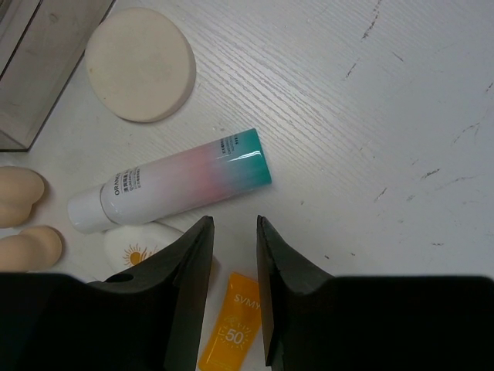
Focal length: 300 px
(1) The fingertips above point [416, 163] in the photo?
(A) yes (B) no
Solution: (B) no
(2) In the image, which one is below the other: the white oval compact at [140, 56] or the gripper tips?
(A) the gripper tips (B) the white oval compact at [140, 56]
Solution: (A) the gripper tips
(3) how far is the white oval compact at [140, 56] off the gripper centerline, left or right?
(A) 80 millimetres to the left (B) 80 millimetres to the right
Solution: (A) 80 millimetres to the left
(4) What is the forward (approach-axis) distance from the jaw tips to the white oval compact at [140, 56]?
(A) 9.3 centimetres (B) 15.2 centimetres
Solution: (B) 15.2 centimetres
